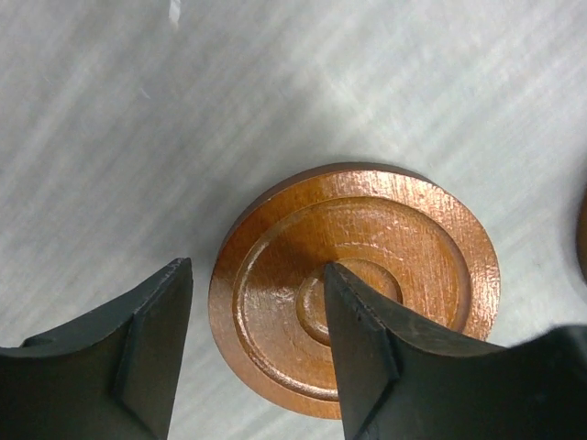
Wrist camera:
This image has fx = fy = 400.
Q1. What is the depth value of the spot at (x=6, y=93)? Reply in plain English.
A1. Depth: 12.7 cm.

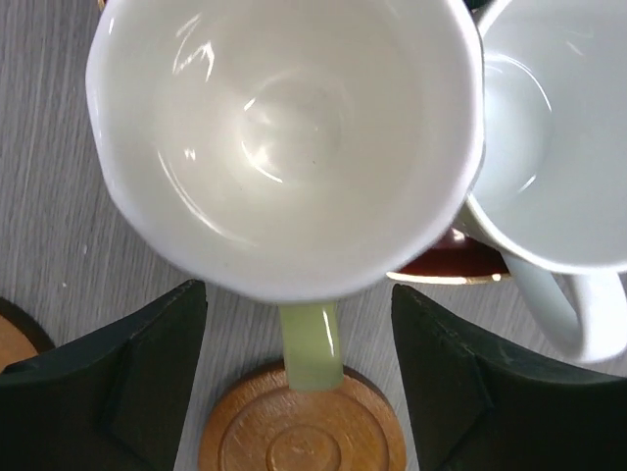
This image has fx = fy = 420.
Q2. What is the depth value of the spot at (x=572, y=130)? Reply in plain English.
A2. Depth: 17.2 cm.

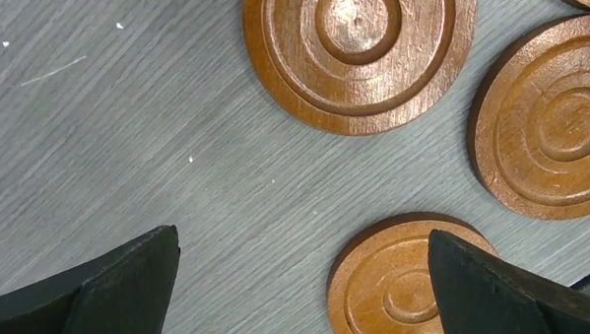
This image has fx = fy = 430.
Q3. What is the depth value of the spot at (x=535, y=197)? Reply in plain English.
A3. Depth: 23.2 cm.

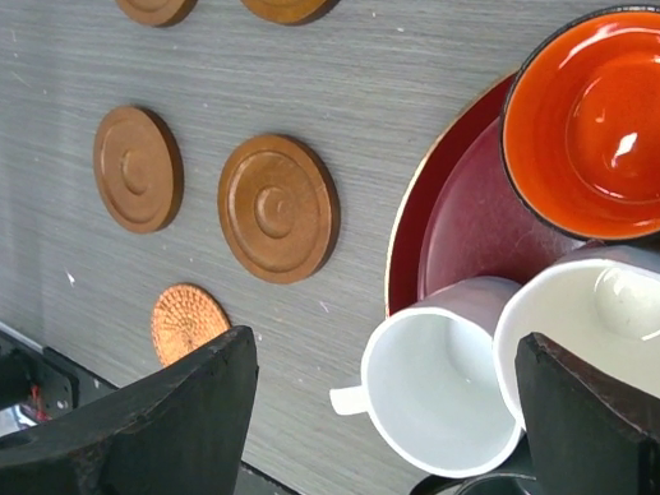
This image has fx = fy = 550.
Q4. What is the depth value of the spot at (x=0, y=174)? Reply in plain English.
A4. Depth: 66.3 cm.

